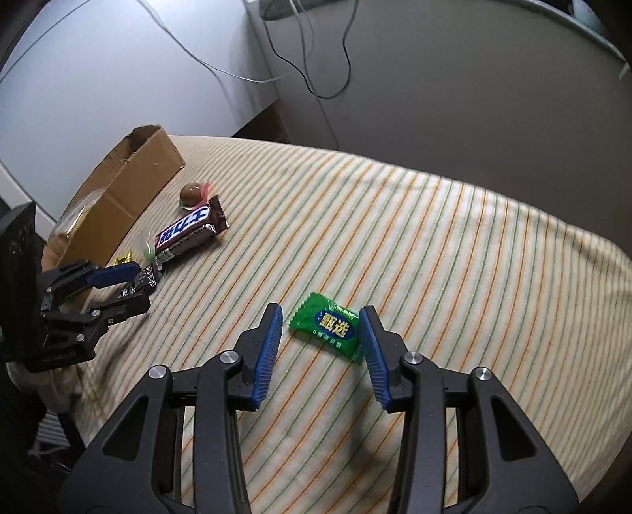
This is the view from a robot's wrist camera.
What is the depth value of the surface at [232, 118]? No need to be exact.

Approximately 51 cm.

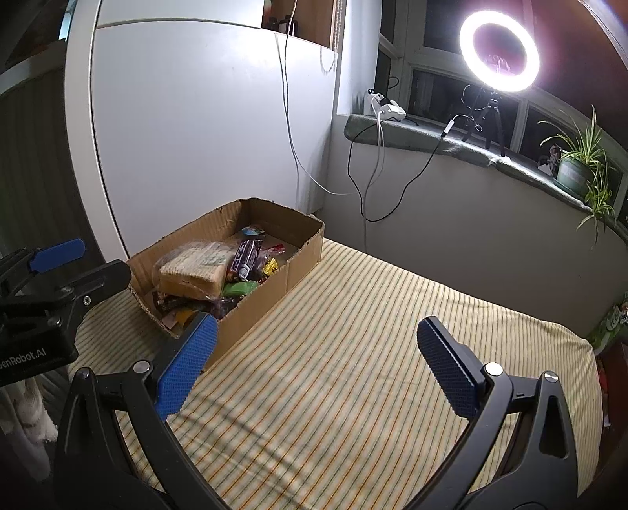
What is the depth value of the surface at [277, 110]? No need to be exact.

Approximately 46 cm.

